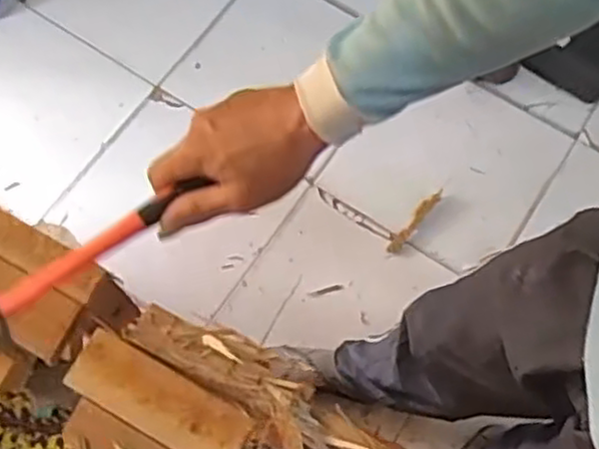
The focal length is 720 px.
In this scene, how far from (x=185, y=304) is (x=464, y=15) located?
946 mm

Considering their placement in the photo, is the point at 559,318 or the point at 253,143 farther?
the point at 559,318

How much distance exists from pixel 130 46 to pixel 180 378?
112.2 centimetres

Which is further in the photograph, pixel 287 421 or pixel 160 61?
pixel 160 61

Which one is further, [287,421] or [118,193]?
[118,193]

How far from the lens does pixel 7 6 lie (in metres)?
1.457

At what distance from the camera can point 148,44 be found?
1536mm

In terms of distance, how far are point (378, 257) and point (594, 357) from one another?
832 millimetres

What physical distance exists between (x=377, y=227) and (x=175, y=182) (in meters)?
0.897

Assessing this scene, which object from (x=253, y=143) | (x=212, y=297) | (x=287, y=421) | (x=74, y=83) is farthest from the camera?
(x=74, y=83)

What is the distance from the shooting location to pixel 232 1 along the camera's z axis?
155.9 cm

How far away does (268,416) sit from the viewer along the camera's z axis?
56.6 cm

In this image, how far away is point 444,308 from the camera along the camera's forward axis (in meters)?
0.829

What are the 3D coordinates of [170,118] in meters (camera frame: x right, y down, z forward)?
(-0.260, -0.213, 1.435)

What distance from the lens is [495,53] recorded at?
45.5 cm

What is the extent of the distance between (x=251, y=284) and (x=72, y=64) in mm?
612

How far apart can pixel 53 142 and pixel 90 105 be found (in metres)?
0.113

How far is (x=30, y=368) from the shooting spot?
57.4 cm

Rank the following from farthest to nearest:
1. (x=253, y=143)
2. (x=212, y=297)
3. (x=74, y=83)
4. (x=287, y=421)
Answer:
(x=74, y=83) → (x=212, y=297) → (x=287, y=421) → (x=253, y=143)

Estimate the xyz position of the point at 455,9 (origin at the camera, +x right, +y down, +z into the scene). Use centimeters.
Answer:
(9.2, -12.8, 43.2)

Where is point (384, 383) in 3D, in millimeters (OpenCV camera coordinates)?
(122, 229, 1041)

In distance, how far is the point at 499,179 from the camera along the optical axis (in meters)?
1.443

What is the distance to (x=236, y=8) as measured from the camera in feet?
5.036
